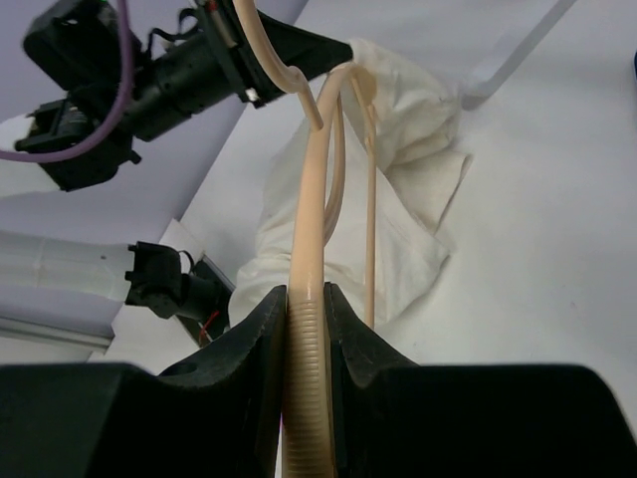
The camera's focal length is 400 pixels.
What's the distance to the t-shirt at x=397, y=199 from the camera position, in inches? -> Around 15.7 inches.
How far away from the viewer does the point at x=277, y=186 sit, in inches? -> Around 19.0 inches.
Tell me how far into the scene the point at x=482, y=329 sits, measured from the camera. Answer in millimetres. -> Around 346 millimetres.
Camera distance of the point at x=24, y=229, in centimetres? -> Around 68.6 centimetres.
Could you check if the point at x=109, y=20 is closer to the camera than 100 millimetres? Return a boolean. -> False
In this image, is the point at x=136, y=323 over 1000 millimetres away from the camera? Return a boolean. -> False
